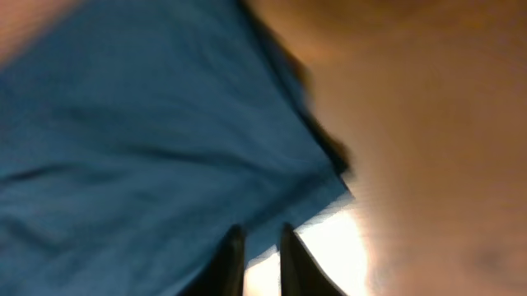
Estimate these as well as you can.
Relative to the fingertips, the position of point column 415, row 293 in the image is lower.
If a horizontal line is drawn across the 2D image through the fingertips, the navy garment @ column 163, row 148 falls above it.
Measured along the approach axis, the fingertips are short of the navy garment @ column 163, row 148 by 158 mm.
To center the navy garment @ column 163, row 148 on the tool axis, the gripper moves 94 mm left and 36 mm down.
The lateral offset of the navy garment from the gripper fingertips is 94 mm left.
